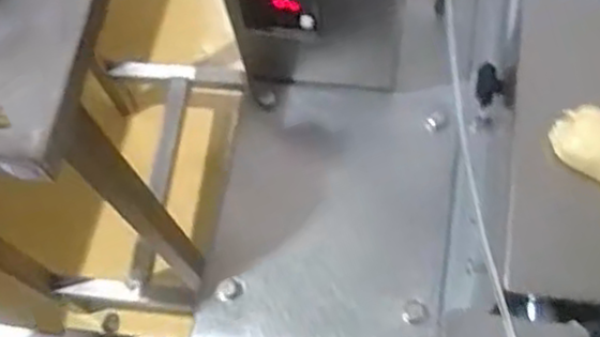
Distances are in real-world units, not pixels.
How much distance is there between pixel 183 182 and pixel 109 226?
155 millimetres

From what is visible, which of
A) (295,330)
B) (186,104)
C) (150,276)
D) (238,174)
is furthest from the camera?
(186,104)

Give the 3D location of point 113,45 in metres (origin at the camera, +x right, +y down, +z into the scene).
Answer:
(-0.372, -0.248, 1.613)

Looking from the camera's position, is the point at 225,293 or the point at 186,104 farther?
the point at 186,104

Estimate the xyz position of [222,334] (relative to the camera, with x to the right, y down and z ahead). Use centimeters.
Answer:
(-6.6, 14.3, 66.6)

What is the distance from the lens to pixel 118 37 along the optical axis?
1616mm

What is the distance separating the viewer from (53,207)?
143.5cm

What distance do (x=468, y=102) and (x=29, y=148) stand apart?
15.54 inches

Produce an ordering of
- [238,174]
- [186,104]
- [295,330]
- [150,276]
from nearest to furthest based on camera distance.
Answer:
[295,330]
[238,174]
[150,276]
[186,104]

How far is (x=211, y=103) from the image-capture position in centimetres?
161.0

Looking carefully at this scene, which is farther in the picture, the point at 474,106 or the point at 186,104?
the point at 186,104

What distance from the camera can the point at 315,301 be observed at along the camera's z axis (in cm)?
67.7

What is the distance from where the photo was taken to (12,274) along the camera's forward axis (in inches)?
48.93

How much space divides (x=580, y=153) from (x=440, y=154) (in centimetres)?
25.6

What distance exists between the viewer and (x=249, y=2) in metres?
0.66

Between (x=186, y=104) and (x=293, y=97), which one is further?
(x=186, y=104)

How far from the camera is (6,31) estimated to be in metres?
0.53

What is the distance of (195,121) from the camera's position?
1.58m

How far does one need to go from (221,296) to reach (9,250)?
26.68 inches

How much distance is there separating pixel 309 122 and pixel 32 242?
2.839 feet

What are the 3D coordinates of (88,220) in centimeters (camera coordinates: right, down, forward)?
(-38.2, 9.7, 144.9)

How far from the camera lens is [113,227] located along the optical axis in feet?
4.76

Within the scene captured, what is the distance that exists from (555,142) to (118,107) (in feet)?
4.01
